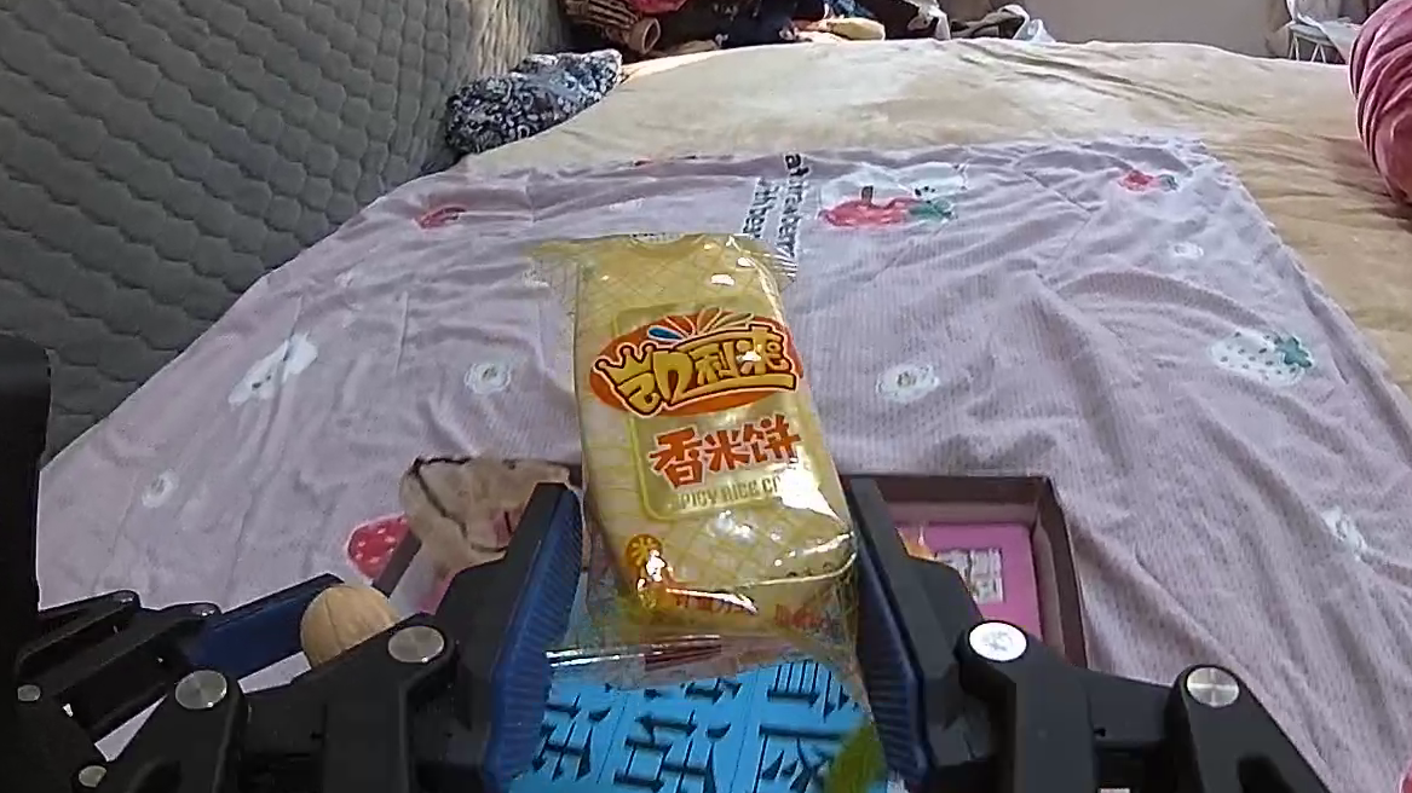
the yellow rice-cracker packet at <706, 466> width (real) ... 37 millimetres
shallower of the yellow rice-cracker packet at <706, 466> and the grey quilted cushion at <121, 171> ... the yellow rice-cracker packet
